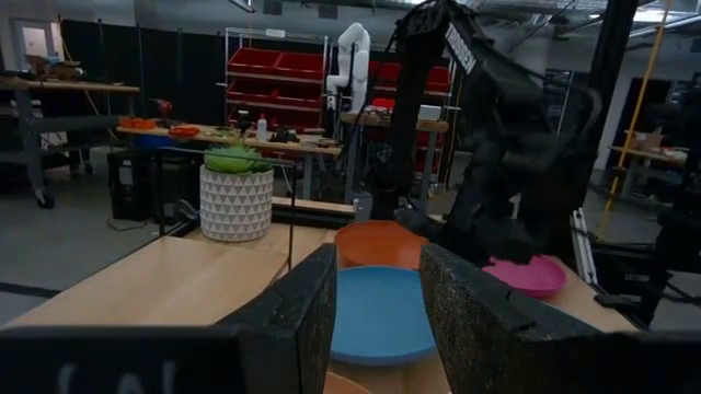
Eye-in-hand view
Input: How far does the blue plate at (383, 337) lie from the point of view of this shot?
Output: 15.7 in
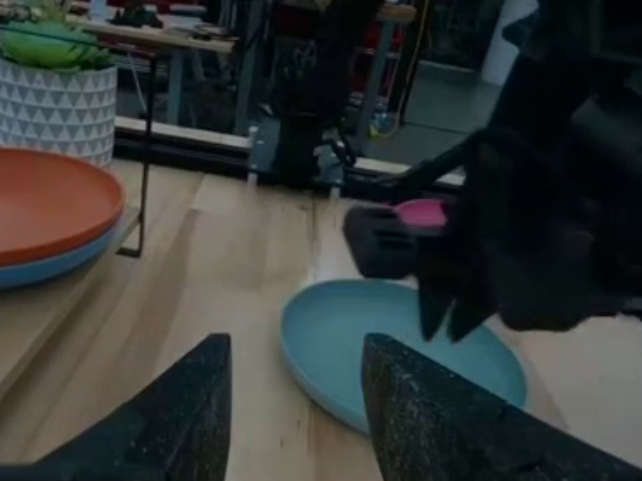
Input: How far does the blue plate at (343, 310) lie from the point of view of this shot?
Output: 18.2 in
